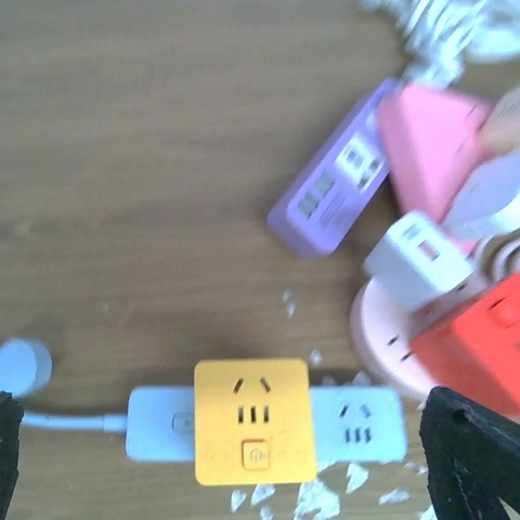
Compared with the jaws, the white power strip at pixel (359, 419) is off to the right.
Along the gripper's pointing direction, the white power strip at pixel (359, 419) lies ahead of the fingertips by 0.13 m.
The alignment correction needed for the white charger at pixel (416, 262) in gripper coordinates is 0.12 m right and 0.03 m down.
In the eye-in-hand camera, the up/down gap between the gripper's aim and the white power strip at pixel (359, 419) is 0.13 m down.
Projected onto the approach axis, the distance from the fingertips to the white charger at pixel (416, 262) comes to 0.15 m.
